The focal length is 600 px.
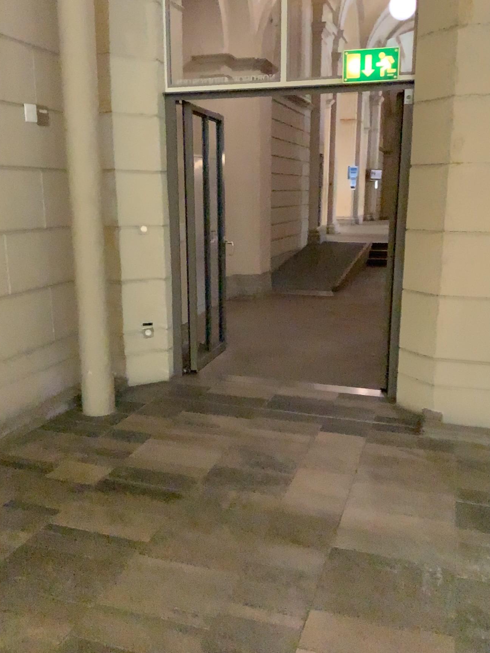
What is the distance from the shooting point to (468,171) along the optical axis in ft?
11.6

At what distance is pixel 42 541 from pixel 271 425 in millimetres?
1674

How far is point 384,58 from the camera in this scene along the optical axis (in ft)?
13.1

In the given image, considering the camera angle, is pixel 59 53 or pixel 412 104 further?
pixel 59 53

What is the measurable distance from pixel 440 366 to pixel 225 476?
5.26 feet

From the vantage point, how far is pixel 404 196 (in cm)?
399

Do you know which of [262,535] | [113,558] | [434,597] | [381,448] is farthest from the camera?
[381,448]

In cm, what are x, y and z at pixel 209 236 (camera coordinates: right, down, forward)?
(-30, -74, 494)

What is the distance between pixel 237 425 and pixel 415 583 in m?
1.76

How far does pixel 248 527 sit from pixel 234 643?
710mm

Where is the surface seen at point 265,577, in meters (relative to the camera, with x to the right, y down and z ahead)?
(0.08, 0.98, 2.35)

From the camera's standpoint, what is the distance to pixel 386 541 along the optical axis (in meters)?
2.57

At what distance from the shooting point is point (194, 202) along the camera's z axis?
473cm

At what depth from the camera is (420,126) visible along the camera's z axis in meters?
3.74

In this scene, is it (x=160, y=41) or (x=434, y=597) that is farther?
(x=160, y=41)

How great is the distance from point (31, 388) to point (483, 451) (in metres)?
2.91

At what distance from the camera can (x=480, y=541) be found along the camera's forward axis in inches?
101

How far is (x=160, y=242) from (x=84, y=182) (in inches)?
34.3

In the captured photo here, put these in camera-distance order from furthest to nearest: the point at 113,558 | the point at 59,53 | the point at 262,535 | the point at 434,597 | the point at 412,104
1. the point at 59,53
2. the point at 412,104
3. the point at 262,535
4. the point at 113,558
5. the point at 434,597

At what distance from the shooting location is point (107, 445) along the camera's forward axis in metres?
3.58

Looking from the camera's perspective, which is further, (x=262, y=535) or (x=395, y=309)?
(x=395, y=309)

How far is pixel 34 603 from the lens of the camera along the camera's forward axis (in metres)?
2.23

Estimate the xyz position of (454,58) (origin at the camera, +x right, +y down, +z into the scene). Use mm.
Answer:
(1212, -1548, 3443)
